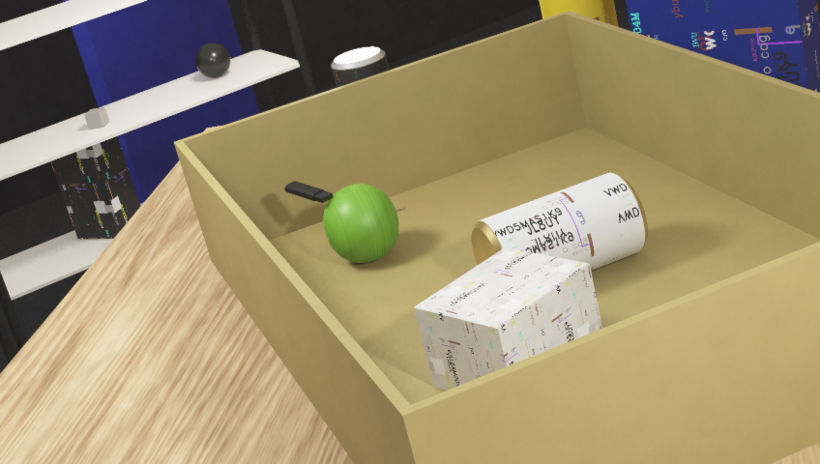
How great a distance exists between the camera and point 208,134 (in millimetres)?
1237

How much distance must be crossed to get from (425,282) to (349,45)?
152.93 inches

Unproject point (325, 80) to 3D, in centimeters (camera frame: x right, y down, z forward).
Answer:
(-30.1, -53.9, 491.8)

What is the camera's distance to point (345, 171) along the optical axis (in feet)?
4.24

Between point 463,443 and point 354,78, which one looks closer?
point 463,443

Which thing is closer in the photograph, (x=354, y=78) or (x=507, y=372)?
(x=507, y=372)

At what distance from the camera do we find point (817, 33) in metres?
1.29

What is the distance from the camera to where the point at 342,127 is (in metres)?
1.28

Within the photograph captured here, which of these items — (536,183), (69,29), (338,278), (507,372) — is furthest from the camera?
(69,29)

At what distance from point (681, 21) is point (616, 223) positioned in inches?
13.13

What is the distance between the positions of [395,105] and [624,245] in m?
0.33

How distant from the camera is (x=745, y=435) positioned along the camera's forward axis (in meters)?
0.78

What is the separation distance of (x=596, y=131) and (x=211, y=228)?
399 mm

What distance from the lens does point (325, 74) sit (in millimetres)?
4913

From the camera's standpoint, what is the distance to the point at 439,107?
1308 mm

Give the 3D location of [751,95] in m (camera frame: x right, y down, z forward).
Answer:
(0.261, -0.104, 1.052)

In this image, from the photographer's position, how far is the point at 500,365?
2.937ft

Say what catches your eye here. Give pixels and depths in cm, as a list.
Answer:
- USB stick (307,191): 117.7 cm
- box (505,314): 89.4 cm
